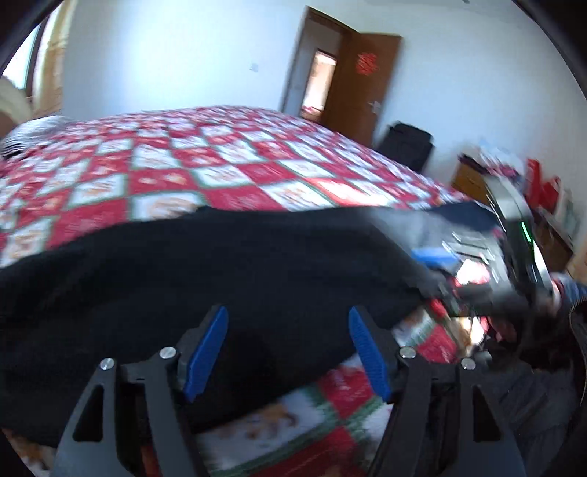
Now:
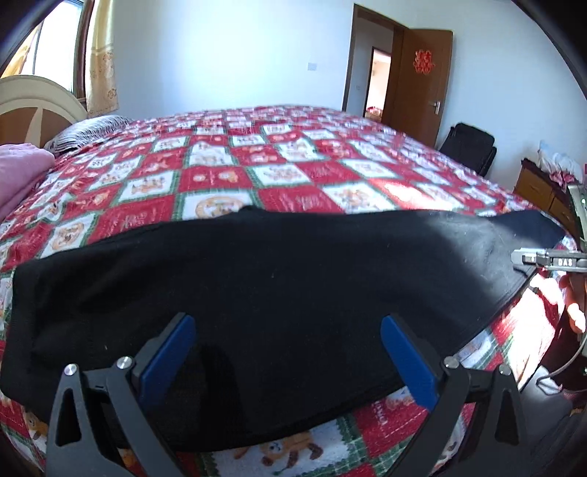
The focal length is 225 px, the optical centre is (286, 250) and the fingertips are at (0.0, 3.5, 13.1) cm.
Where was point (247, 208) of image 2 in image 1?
[206, 207]
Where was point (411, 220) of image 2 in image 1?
[352, 214]
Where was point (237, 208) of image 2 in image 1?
[187, 209]
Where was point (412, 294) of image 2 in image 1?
[355, 278]
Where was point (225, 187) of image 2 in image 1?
[171, 189]
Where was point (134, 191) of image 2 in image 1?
[86, 195]
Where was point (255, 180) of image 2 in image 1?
[199, 181]
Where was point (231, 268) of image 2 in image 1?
[192, 262]
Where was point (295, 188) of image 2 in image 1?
[237, 188]
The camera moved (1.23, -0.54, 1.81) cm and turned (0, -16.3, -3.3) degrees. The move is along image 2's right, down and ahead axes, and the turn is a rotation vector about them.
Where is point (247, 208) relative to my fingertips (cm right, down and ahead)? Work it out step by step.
In image 1: (206, 207)
Lens distortion: too large to triangulate
Depth by eye ≈ 19.0 cm
Right of the camera = (x - centre x) × depth / focal length = (247 - 286) × 19.0 / 225 = -3.3 cm
Down from the camera = (y - centre y) × depth / focal length = (208 - 250) × 19.0 / 225 = -3.5 cm
From the fingertips = (right, down, depth) - fingertips = (-3.3, -3.5, 19.0) - (0.0, 3.5, 13.1) = (-3.3, -7.0, 5.9) cm
Between the fingers? no
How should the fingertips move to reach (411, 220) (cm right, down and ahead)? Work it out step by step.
In image 1: (352, 214)
Lens distortion: too large to triangulate
Depth by eye ≈ 21.0 cm
Right of the camera ≈ 13.2 cm
Down from the camera ≈ -3.1 cm
From the fingertips = (right, down, depth) - fingertips = (13.2, -3.1, 21.0) - (0.0, 3.5, 13.1) = (13.2, -6.6, 7.9) cm
Between the fingers? no
